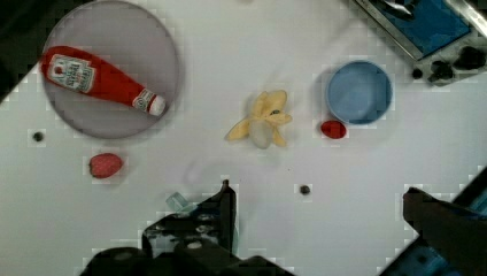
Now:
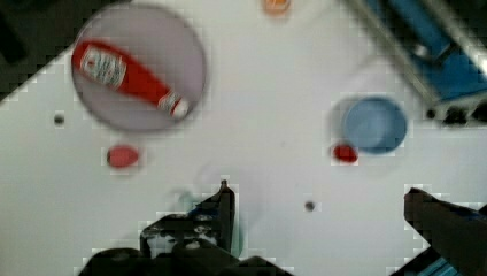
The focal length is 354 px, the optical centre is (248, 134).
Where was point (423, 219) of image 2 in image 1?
on the gripper
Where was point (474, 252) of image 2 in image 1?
on the gripper
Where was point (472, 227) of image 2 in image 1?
on the gripper
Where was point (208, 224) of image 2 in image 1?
on the gripper
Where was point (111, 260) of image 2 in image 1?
on the gripper
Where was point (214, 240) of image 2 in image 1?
on the gripper
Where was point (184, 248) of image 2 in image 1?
on the gripper
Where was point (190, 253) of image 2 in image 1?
on the gripper
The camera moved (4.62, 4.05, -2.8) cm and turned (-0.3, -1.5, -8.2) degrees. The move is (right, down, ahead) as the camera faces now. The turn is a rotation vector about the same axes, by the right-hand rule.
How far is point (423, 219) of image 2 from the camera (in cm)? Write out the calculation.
In image 1: it moves with the camera, so can't triangulate
Depth: about 15.1 cm
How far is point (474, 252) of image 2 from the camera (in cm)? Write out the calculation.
In image 1: it moves with the camera, so can't triangulate
Depth: about 11.7 cm
